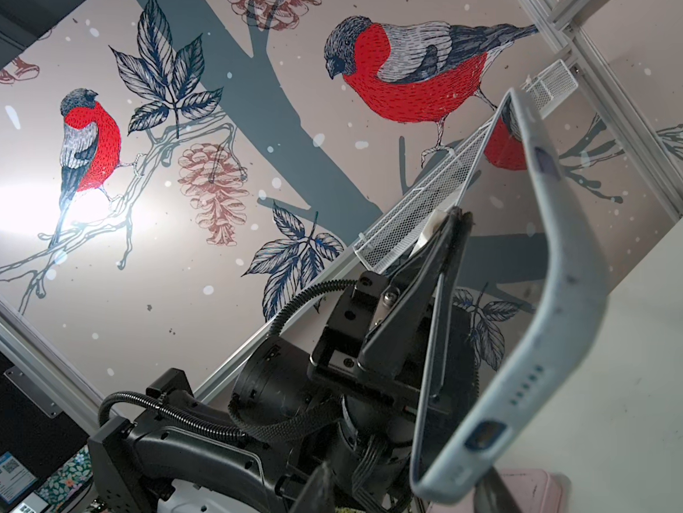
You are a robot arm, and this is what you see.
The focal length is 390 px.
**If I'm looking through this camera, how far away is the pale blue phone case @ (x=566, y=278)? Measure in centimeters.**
5.9 cm.

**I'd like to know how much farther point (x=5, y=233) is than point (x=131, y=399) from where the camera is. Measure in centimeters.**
33.5 cm.

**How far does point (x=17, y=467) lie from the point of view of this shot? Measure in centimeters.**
76.1 cm.

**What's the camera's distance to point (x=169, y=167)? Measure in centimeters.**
72.8 cm.

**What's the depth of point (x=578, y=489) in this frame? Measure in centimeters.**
42.6 cm.

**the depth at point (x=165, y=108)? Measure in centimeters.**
72.4 cm.

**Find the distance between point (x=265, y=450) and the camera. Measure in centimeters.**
31.6 cm.

